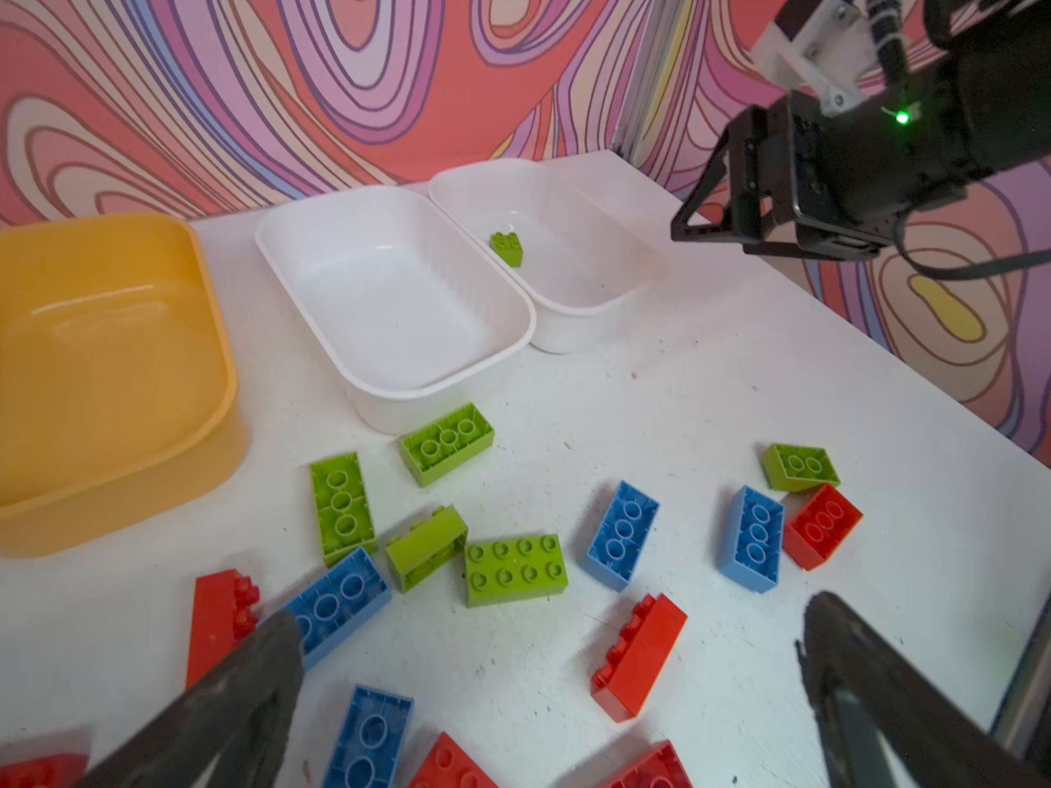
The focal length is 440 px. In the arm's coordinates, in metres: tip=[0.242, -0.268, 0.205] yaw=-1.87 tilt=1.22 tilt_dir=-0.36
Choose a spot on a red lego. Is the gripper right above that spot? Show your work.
Red lego: at (623, 682)
Spot straight below the gripper: (451, 749)
Gap right in the image ≈ 0.089 m
Gap up in the image ≈ 0.026 m
Image right, in the arm's axes = (cos(yaw), sin(yaw)) = (cos(-1.87), sin(-1.87)) = (-0.295, -0.956)
Image up, in the arm's axes = (-sin(yaw), cos(yaw)) = (0.956, -0.295)
Move = gap right * image right + gap up * image up = 0.089 * (-0.295, -0.956) + 0.026 * (0.956, -0.295) = (-0.001, -0.093) m
Target = tip + move = (0.242, -0.268) + (-0.001, -0.093) = (0.241, -0.361) m
Distance to move = sqrt((-0.001)^2 + (-0.093)^2) = 0.093 m
Lined up (within 0.02 m)? 0.093 >= 0.02, so no
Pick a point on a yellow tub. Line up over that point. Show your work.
Yellow tub: at (62, 419)
Spot straight below the gripper: (451, 749)
Gap right in the image ≈ -0.288 m
Gap up in the image ≈ 0.173 m
Image right, in the arm's axes = (cos(yaw), sin(yaw)) = (cos(-1.87), sin(-1.87)) = (-0.295, -0.956)
Image up, in the arm's axes = (-sin(yaw), cos(yaw)) = (0.956, -0.295)
Move = gap right * image right + gap up * image up = -0.288 * (-0.295, -0.956) + 0.173 * (0.956, -0.295) = (0.250, 0.224) m
Target = tip + move = (0.242, -0.268) + (0.250, 0.224) = (0.492, -0.044) m
Distance to move = sqrt(0.250^2 + 0.224^2) = 0.336 m
Lined up before the move (within 0.02 m)? 0.336 >= 0.02, so no
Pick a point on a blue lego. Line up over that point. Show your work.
Blue lego: at (754, 532)
Spot straight below the gripper: (451, 749)
Gap right in the image ≈ 0.212 m
Gap up in the image ≈ 0.120 m
Image right, in the arm's axes = (cos(yaw), sin(yaw)) = (cos(-1.87), sin(-1.87)) = (-0.295, -0.956)
Image up, in the arm's axes = (-sin(yaw), cos(yaw)) = (0.956, -0.295)
Move = gap right * image right + gap up * image up = 0.212 * (-0.295, -0.956) + 0.120 * (0.956, -0.295) = (0.052, -0.238) m
Target = tip + move = (0.242, -0.268) + (0.052, -0.238) = (0.294, -0.506) m
Distance to move = sqrt(0.052^2 + (-0.238)^2) = 0.244 m
Lined up before the move (within 0.02 m)? 0.244 >= 0.02, so no
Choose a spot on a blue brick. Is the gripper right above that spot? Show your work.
Blue brick: at (613, 553)
Spot straight below the gripper: (451, 749)
Gap right in the image ≈ 0.103 m
Gap up in the image ≈ 0.101 m
Image right, in the arm's axes = (cos(yaw), sin(yaw)) = (cos(-1.87), sin(-1.87)) = (-0.295, -0.956)
Image up, in the arm's axes = (-sin(yaw), cos(yaw)) = (0.956, -0.295)
Move = gap right * image right + gap up * image up = 0.103 * (-0.295, -0.956) + 0.101 * (0.956, -0.295) = (0.066, -0.128) m
Target = tip + move = (0.242, -0.268) + (0.066, -0.128) = (0.308, -0.396) m
Distance to move = sqrt(0.066^2 + (-0.128)^2) = 0.144 m
Lined up (within 0.02 m)? 0.144 >= 0.02, so no
